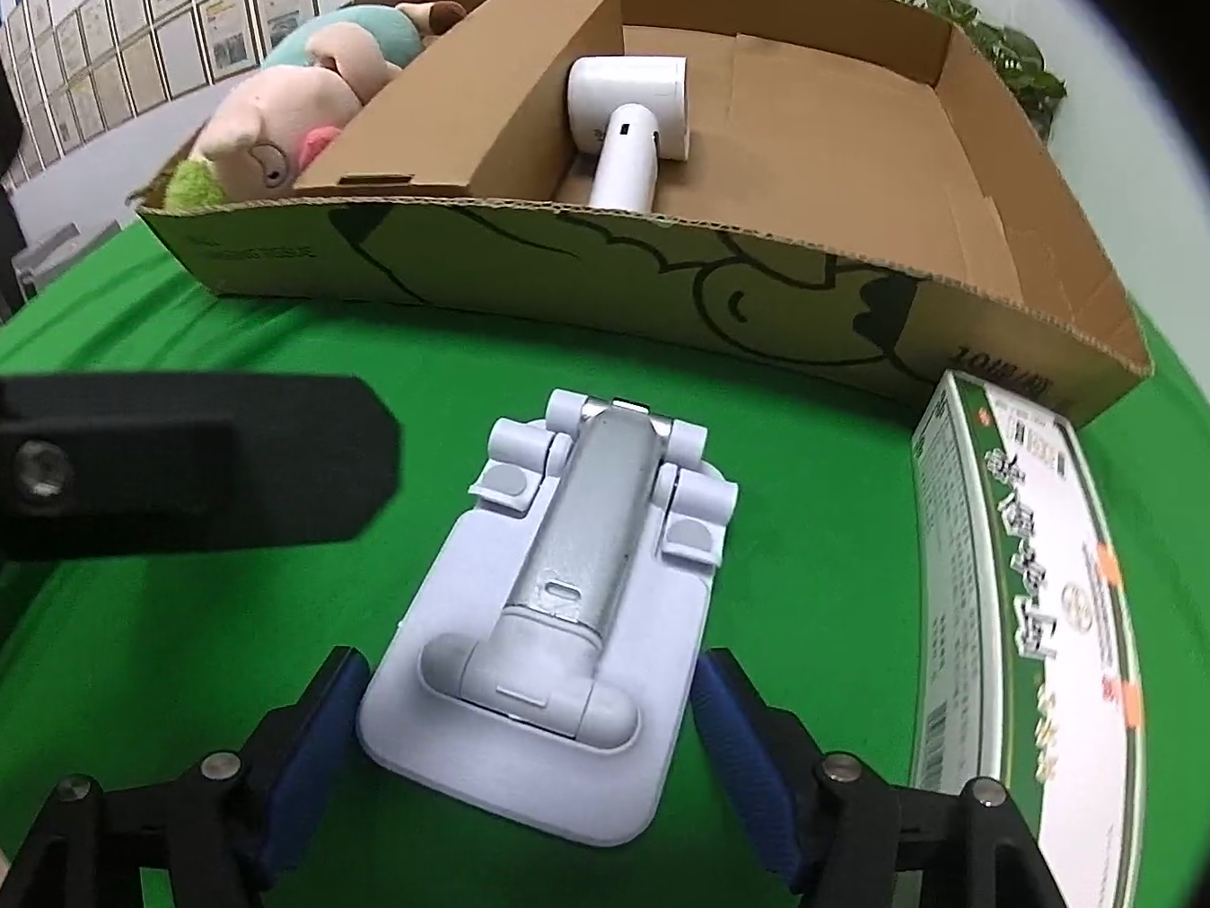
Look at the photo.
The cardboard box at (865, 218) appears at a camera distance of 8.1 in.
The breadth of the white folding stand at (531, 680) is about 2.4 in.
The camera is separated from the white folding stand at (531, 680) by 4.0 in.
